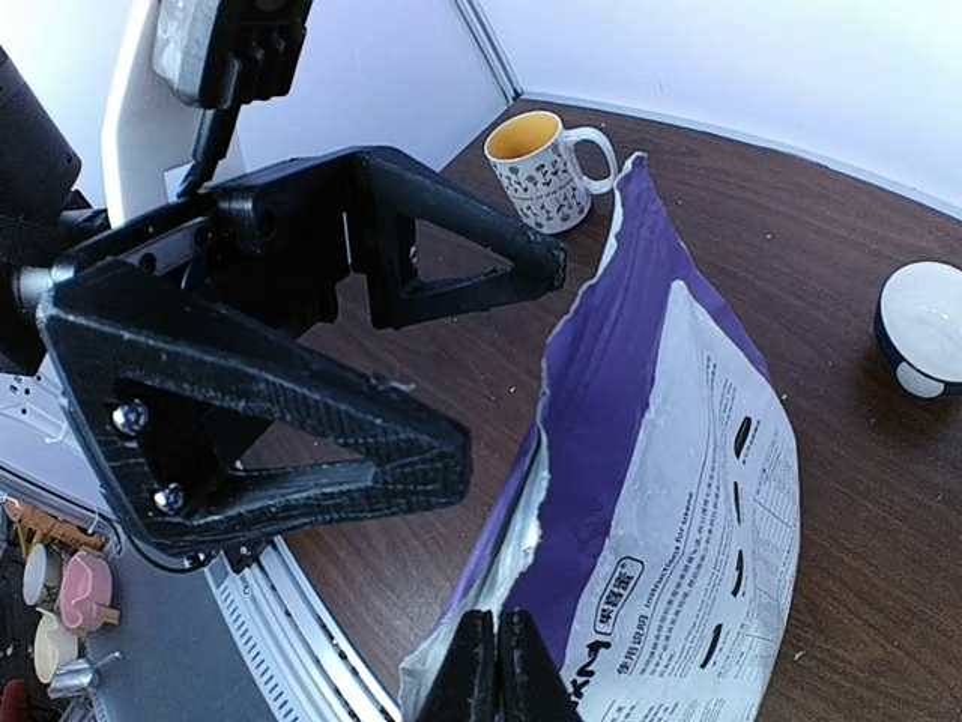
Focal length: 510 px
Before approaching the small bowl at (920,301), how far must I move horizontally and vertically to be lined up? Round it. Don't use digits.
right: thirty-six centimetres; up: zero centimetres
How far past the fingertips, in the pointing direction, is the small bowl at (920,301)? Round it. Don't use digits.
twenty-five centimetres
